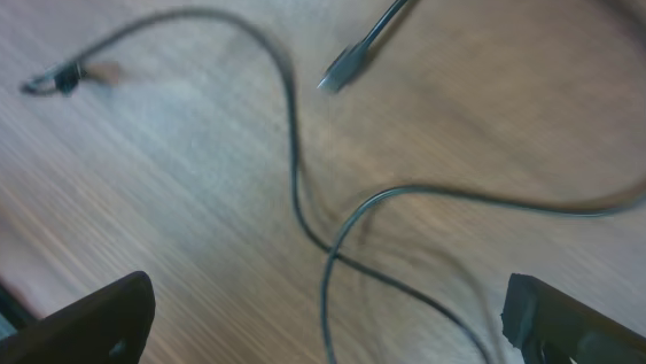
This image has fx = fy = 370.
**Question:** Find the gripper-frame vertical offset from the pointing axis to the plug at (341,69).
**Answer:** 0.036 m up

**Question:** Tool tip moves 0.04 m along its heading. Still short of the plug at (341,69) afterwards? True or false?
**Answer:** true

